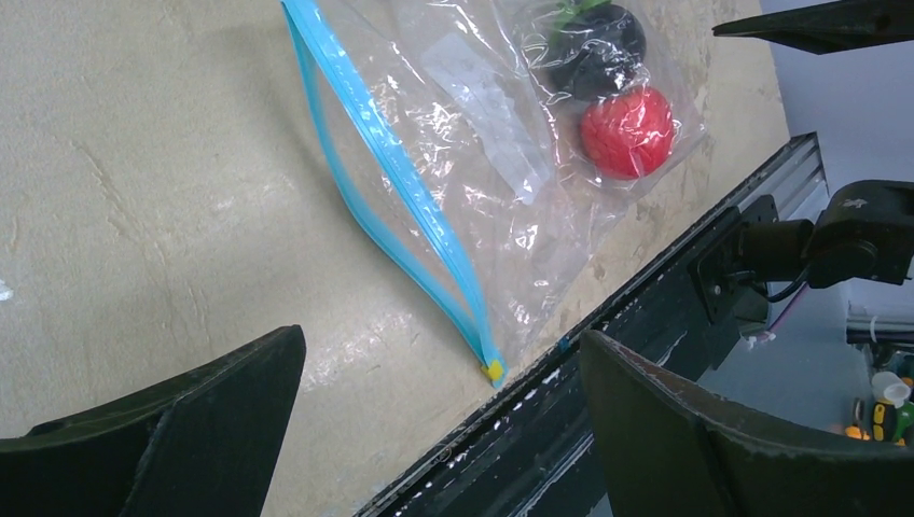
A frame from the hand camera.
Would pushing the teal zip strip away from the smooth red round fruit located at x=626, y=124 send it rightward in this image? no
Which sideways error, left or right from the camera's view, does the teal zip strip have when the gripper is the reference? left
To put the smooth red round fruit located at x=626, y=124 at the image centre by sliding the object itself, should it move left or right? left
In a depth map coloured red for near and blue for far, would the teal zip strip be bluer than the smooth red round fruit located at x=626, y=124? no
